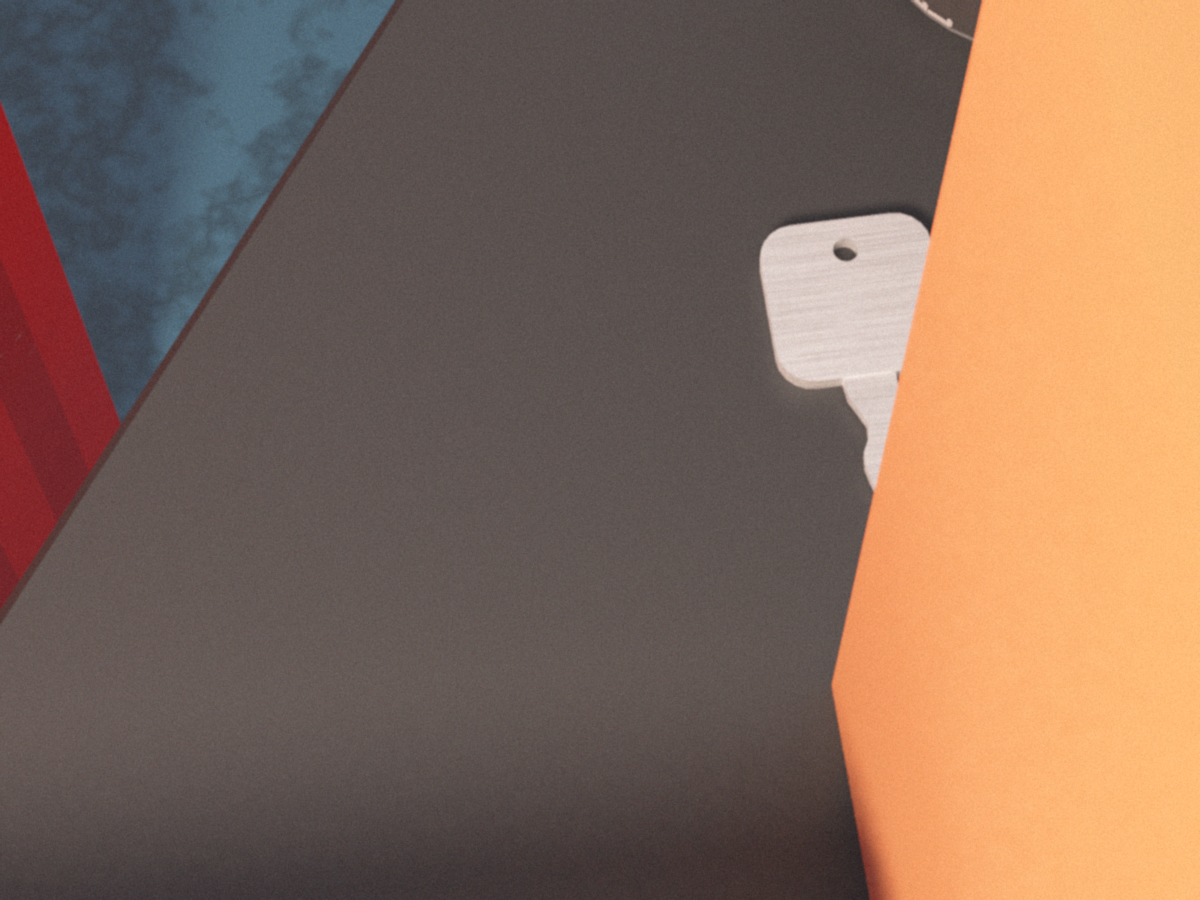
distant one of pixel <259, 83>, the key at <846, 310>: pixel <259, 83>
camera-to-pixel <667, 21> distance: 47.6cm
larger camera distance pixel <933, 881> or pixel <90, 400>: pixel <90, 400>
